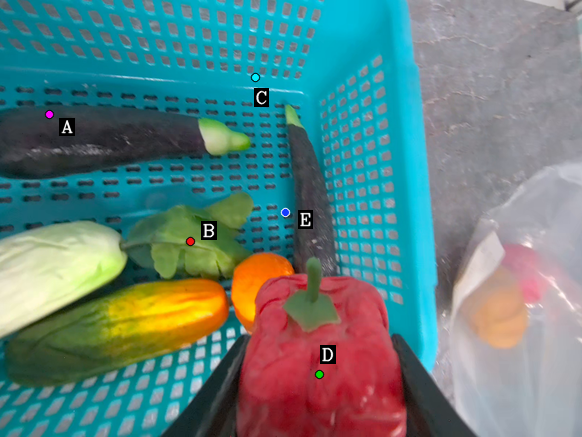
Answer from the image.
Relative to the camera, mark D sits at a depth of 7 cm.
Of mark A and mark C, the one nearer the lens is mark A.
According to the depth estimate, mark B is 19 cm from the camera.
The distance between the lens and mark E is 24 cm.
